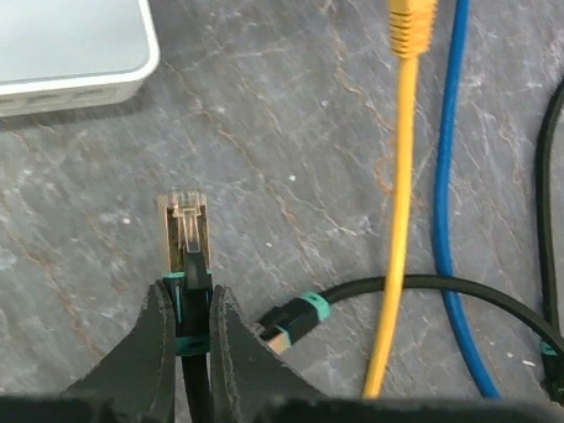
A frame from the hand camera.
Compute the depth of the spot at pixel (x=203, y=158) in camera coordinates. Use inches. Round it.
8
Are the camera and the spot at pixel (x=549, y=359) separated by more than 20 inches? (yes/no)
No
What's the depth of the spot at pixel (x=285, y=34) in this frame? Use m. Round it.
0.23
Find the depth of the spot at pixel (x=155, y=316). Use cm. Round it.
11
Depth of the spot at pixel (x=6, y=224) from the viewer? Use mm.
161
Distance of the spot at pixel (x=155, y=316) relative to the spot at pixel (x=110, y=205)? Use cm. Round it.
8
